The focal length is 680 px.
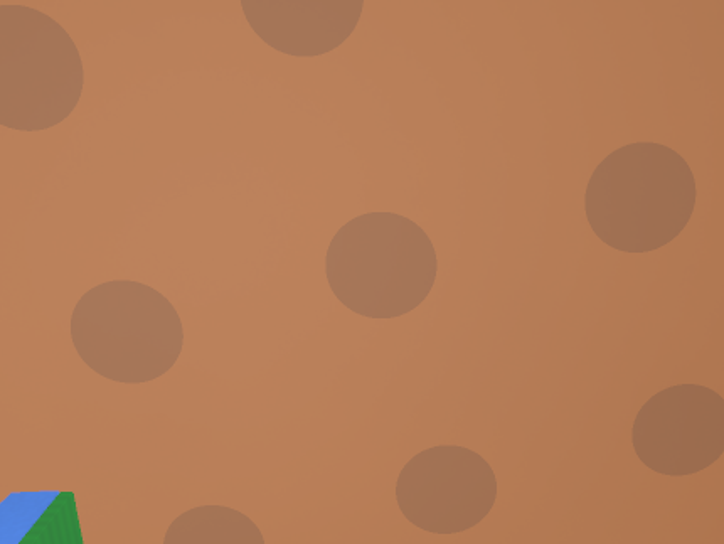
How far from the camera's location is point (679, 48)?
11.8cm

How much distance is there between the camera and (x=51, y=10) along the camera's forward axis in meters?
0.123

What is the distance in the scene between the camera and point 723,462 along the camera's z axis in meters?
0.142

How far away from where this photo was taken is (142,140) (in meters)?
0.129

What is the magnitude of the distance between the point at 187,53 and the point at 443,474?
0.320 ft

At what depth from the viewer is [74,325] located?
0.460 ft

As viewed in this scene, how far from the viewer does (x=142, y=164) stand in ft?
0.427

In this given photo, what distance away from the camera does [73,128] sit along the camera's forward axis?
0.129 meters

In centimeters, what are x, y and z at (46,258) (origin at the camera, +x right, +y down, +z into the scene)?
(-5.9, -0.3, 13.7)

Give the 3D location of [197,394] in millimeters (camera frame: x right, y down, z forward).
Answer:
(-33, 25, 143)

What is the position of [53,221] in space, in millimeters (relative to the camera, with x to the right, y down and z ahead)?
(-57, -10, 134)

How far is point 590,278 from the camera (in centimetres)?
13.2

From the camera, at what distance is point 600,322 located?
0.134 meters
